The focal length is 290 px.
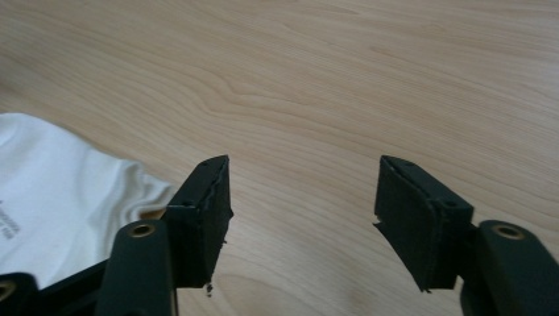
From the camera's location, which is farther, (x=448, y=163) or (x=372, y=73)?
(x=372, y=73)

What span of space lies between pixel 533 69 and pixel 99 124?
337 mm

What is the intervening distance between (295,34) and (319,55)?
0.043 m

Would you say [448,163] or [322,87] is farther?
[322,87]

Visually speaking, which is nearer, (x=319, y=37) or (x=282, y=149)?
(x=282, y=149)

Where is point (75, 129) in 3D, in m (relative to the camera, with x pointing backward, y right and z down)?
(-0.219, -0.156, -0.022)

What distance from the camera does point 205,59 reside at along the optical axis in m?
0.262

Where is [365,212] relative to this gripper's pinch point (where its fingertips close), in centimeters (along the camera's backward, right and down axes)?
(-4.5, 3.9, 2.4)

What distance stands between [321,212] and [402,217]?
8.0cm

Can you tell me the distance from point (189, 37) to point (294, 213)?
22.4cm

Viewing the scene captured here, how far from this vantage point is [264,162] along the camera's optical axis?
18.4 centimetres

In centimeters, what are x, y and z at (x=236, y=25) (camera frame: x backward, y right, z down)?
(-29.6, -4.4, -13.7)

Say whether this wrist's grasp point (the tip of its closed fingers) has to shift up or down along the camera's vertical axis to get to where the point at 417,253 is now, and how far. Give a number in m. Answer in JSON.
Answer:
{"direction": "down", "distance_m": 0.018}

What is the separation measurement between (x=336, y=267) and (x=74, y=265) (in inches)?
5.33

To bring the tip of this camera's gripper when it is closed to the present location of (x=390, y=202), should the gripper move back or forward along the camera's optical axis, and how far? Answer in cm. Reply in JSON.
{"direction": "back", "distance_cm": 2.4}

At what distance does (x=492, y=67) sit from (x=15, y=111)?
39.0cm

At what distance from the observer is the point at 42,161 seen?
0.192 m

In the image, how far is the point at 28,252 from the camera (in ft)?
0.516

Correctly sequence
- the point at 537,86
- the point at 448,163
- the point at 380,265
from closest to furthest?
the point at 380,265 < the point at 448,163 < the point at 537,86

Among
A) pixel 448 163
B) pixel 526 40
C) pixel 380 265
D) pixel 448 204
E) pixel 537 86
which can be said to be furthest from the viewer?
pixel 526 40

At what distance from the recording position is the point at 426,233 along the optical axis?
0.071m

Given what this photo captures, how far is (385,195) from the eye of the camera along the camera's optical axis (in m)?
0.091

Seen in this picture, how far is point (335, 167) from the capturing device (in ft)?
0.581

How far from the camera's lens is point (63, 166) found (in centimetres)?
18.8

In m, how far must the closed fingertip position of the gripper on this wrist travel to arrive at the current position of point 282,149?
0.079

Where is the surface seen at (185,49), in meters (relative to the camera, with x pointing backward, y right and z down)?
(-0.276, -0.091, -0.105)

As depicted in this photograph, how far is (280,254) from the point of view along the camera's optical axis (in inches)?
5.78
